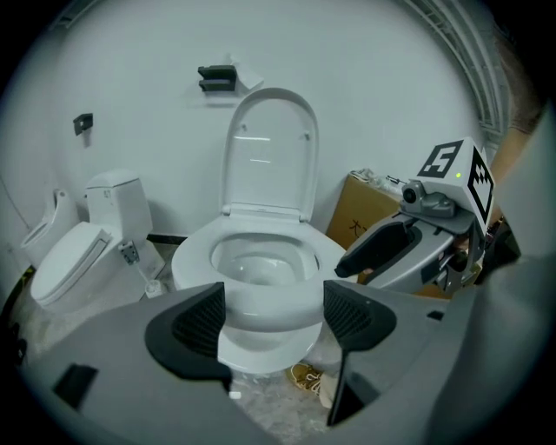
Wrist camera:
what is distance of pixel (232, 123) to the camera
41.4 centimeters
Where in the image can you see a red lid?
The camera can't see the red lid from here.
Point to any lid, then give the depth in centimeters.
(269, 147), 48.9 centimeters
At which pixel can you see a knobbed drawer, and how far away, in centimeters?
I can't find the knobbed drawer in this picture.
